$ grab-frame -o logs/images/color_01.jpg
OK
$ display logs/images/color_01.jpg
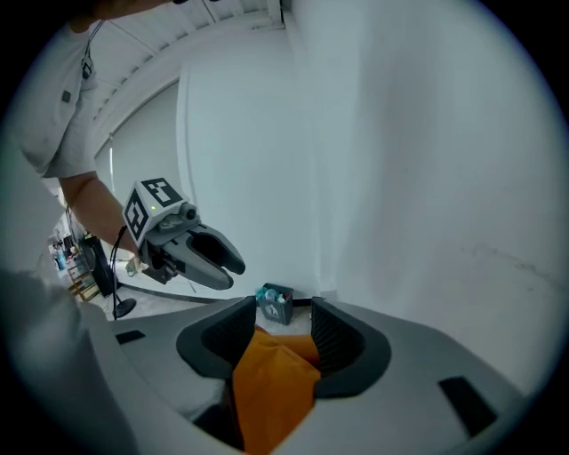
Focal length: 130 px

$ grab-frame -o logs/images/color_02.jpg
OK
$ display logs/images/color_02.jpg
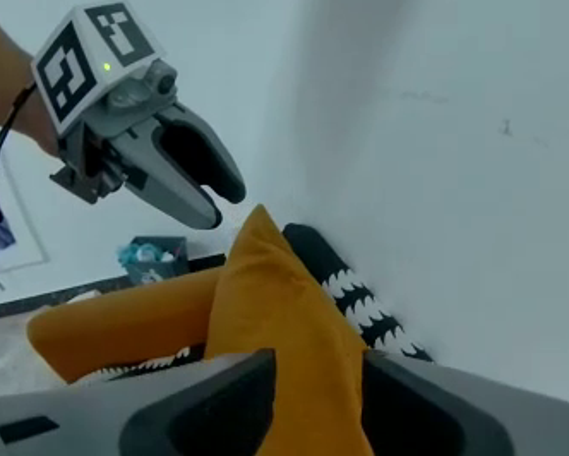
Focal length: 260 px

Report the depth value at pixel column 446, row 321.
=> 27.1 centimeters.
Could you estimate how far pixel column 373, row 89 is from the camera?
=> 31.2 centimeters.
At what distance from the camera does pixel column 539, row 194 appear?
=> 15.4 centimeters.
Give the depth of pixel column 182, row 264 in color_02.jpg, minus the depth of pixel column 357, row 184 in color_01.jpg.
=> 75.6 centimeters.
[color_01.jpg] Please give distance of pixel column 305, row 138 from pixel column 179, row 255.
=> 86.2 centimeters.
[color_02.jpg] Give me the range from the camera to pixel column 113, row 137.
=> 17.4 centimeters.
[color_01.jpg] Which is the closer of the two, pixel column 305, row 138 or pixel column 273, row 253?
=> Pixel column 305, row 138.
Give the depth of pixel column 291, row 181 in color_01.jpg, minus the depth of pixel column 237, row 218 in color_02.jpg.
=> -33.1 centimeters.
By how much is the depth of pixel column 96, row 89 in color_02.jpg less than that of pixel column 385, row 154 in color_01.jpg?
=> 10.0 centimeters.
